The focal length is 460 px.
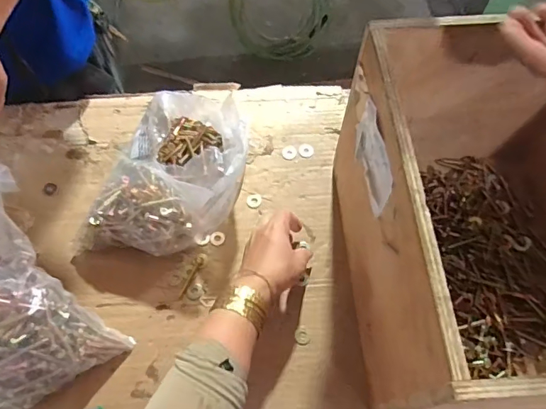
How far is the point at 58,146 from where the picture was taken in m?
0.650

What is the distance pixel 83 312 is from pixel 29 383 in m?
0.085

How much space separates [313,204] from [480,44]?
26.6 centimetres

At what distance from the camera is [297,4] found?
2.025 meters

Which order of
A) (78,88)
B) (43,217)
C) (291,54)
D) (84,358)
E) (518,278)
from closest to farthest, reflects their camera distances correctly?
(84,358), (518,278), (43,217), (78,88), (291,54)

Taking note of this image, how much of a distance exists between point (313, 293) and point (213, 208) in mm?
158

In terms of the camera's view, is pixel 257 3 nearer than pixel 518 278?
No

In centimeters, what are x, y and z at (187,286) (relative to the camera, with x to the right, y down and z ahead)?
(-10.3, 10.0, 54.6)

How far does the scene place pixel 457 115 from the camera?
1.803 feet

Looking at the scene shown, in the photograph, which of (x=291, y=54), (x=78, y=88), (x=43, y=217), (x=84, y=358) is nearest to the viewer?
(x=84, y=358)

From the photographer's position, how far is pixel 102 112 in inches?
26.65

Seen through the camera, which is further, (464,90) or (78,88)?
(78,88)

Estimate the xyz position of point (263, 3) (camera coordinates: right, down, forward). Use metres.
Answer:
(-0.041, -0.841, 1.944)

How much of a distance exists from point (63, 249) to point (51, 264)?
23 mm

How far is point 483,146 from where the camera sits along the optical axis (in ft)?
1.979

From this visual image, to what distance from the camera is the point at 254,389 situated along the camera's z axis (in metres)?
0.491

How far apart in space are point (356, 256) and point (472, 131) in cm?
21.7

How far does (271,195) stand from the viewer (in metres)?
0.614

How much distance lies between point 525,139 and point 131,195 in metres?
0.502

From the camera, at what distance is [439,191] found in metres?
0.591

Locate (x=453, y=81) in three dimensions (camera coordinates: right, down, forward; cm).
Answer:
(19.3, -13.0, 49.5)

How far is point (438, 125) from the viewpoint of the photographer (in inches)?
22.28

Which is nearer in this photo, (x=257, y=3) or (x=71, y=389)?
(x=71, y=389)
